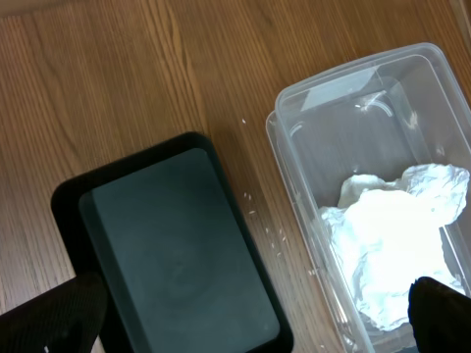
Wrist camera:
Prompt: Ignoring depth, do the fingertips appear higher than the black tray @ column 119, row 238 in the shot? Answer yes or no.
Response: No.

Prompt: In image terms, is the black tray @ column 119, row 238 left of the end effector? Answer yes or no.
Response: Yes.

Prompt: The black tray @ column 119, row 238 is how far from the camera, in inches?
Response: 15.0

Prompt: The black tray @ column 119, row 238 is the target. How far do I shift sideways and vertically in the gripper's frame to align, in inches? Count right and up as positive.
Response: (-6.6, -6.3)

